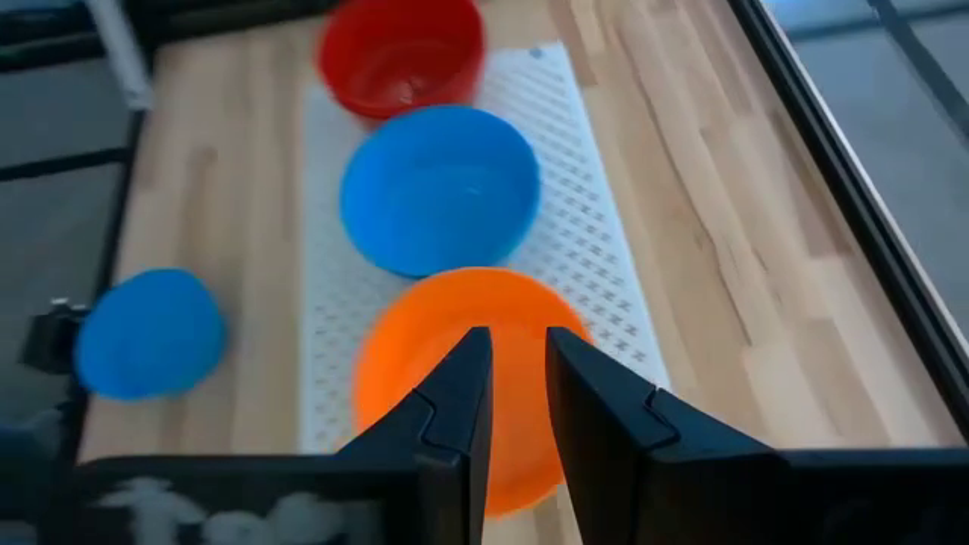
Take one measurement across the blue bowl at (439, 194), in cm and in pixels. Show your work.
Real span ≈ 11.9 cm
Edges: (341, 206), (538, 173)
Apparent span = sqrt((538 - 341)^2 + (206 - 173)^2) = 200 px
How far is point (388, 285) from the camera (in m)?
0.324
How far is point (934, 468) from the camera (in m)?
0.036
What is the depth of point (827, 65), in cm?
158.9
